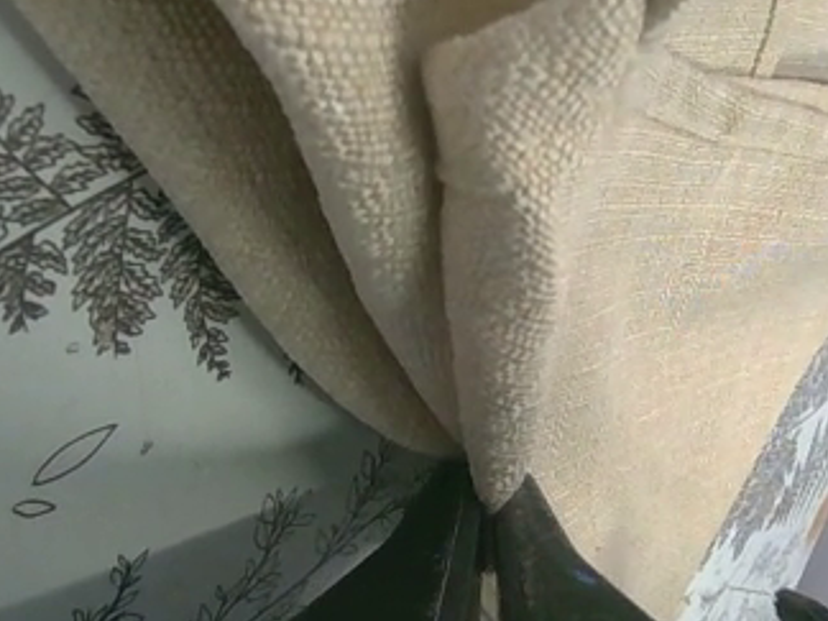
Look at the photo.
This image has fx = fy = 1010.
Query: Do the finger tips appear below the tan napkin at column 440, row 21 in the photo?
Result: yes
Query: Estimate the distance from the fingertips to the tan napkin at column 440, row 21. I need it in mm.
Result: 76 mm
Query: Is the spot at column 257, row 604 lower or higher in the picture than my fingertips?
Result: lower
